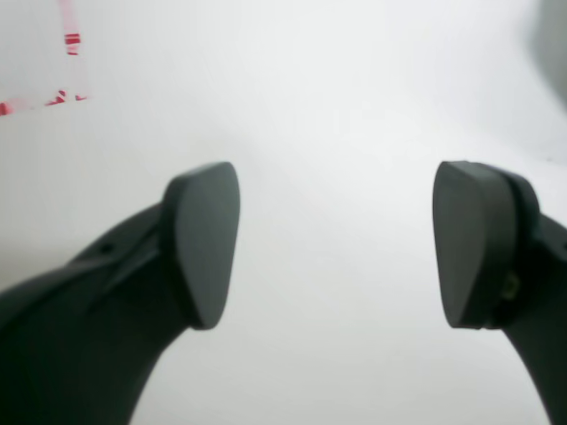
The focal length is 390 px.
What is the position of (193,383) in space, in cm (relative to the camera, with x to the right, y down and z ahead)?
(-5.2, 10.3, 24.6)

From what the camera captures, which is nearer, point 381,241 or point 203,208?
point 203,208

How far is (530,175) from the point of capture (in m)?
0.209

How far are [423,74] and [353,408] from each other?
0.204 metres

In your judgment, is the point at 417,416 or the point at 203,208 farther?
the point at 417,416

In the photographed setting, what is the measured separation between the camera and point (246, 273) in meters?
0.245

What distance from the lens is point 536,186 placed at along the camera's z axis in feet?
0.681

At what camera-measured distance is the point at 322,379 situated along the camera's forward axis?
227 mm

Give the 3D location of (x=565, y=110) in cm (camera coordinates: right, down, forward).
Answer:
(16.8, -6.1, 20.8)

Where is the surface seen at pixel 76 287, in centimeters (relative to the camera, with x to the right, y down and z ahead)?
(-3.3, 1.2, 6.9)

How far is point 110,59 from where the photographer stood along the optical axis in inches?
11.09

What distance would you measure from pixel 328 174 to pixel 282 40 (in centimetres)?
9.4

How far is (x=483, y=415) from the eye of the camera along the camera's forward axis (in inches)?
7.95

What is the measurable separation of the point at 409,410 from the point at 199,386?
125mm

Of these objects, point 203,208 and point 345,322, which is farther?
point 345,322

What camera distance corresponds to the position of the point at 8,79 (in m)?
0.295

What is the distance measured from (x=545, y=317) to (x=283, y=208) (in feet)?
0.602

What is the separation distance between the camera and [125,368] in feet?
0.258

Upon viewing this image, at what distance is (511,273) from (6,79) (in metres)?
0.336

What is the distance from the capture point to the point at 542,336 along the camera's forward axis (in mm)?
69

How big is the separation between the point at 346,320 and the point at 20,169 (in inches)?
9.29
